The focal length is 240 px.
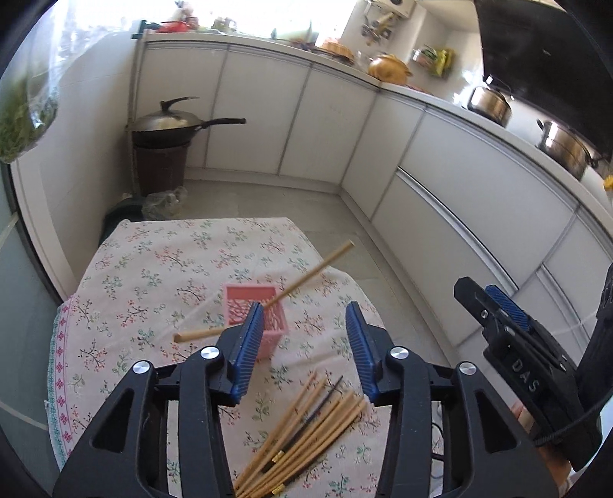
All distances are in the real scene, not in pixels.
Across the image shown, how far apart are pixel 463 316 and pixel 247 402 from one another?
2.441 feet

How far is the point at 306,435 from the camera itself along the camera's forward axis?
9.99 inches

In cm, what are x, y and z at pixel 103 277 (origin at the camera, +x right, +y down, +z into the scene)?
(-38.3, 5.1, 32.1)

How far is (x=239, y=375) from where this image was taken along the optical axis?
7.5 centimetres

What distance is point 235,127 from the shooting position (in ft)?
3.320

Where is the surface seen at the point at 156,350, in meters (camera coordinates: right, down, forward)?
(-0.226, 0.152, 0.281)

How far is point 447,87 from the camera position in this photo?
3.701 ft

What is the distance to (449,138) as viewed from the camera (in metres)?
0.703

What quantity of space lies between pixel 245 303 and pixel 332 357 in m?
0.176

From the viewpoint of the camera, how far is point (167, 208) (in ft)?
2.344

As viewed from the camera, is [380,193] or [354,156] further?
[354,156]

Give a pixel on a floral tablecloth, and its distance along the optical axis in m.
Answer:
(153, 268), 0.380 m

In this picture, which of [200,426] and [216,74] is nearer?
[200,426]

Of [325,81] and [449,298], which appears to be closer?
[449,298]

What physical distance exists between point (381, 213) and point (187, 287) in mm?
962

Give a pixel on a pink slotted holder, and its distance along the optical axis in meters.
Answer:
(272,342), 0.295 meters

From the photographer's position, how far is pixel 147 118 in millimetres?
648

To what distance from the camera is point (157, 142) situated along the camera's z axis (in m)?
0.675

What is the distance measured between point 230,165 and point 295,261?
2.896 ft
